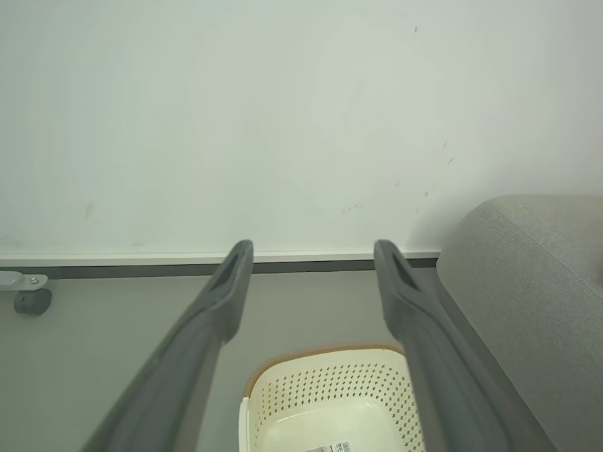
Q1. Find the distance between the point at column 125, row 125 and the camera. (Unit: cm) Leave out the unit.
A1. 57.5

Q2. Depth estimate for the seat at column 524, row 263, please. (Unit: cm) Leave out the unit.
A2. 52.4

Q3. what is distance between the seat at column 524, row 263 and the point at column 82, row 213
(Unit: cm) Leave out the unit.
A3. 89.5

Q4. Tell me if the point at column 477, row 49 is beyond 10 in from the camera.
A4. Yes

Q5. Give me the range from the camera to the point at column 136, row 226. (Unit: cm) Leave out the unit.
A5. 69.7

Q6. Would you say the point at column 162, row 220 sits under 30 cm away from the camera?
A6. No

